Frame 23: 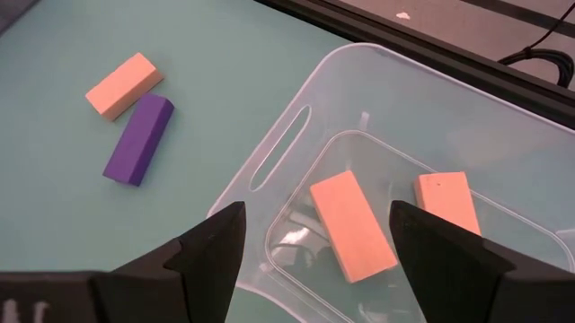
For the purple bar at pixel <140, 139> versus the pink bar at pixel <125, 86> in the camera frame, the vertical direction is down.
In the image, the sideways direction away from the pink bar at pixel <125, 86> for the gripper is right.
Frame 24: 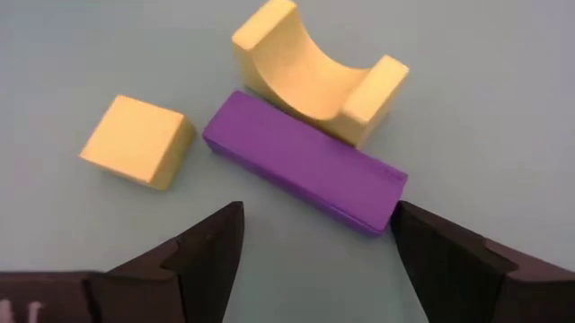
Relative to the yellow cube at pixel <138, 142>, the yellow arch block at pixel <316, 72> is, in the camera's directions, 6.8cm right, 2.9cm up and 1.0cm forward.
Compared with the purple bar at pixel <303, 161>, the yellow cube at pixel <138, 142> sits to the left in the photo.
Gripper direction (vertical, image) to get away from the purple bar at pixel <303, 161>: down.
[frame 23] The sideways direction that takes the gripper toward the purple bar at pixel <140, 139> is left.
